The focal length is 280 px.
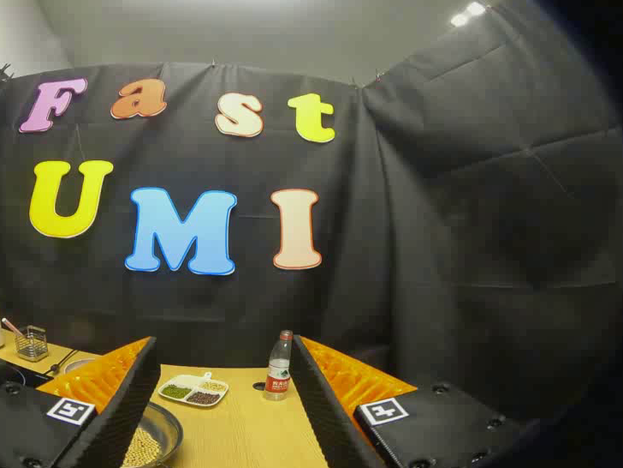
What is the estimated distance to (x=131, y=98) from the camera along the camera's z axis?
0.827 meters

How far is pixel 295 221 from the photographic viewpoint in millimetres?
956

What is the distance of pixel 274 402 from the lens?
0.574 m

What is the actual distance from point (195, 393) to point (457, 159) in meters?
1.052

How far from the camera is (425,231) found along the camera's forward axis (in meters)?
0.850

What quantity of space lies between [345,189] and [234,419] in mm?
931

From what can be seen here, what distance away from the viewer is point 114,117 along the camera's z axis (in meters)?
0.782

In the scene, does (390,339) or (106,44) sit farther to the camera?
(106,44)

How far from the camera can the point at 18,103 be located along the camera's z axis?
0.545 m

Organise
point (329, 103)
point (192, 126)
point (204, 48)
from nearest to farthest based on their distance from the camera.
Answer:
point (192, 126)
point (329, 103)
point (204, 48)

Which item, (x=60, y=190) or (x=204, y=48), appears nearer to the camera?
(x=60, y=190)

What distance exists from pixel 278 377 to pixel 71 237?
32.10 inches

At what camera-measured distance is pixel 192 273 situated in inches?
31.38

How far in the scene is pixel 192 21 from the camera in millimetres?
1499

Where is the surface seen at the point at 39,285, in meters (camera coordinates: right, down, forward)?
(-0.889, 0.218, 0.571)

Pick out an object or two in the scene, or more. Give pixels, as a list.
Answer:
- wooden table (243, 460)

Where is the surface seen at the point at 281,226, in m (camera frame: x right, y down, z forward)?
(-0.100, -0.028, 0.936)

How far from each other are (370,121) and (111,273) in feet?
4.131
